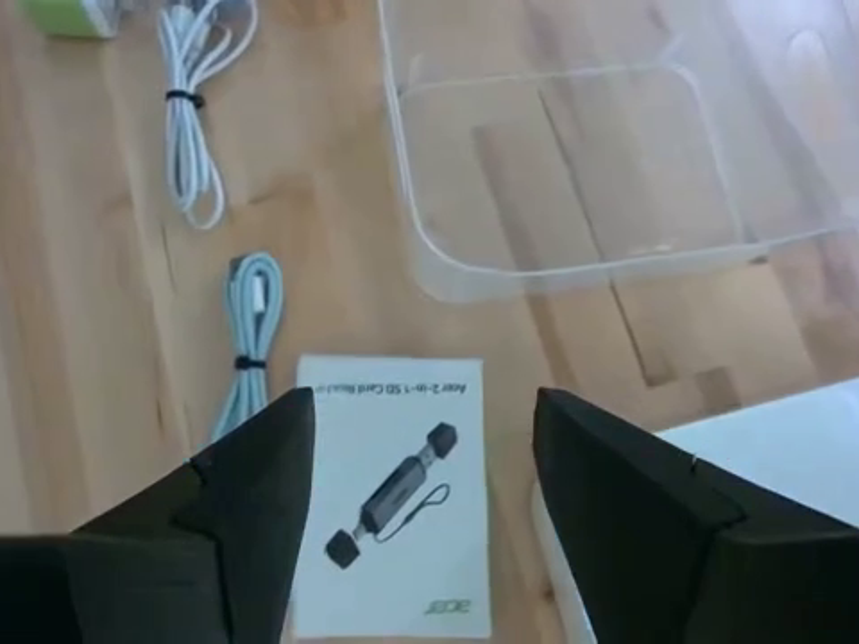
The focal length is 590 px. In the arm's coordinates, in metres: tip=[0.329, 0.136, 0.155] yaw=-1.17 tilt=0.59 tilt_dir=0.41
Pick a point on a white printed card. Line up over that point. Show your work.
White printed card: at (392, 510)
Going straight down, the gripper lands at: (407, 443)
Gap right in the image ≈ -0.006 m
Gap up in the image ≈ -0.029 m
Image right, in the arm's axes = (cos(yaw), sin(yaw)) = (cos(-1.17), sin(-1.17)) = (0.390, -0.921)
Image up, in the arm's axes = (-sin(yaw), cos(yaw)) = (0.921, 0.390)
Move = gap right × image right + gap up × image up = -0.006 × (0.390, -0.921) + (-0.029) × (0.921, 0.390) = (-0.029, -0.006) m
Goal = tip + move = (0.329, 0.136) + (-0.029, -0.006) = (0.300, 0.130) m
Distance to move = √((-0.029)² + (-0.006)²) = 0.030 m
Lined up before the move (within 0.02 m)? 0.030 ≥ 0.02, so no
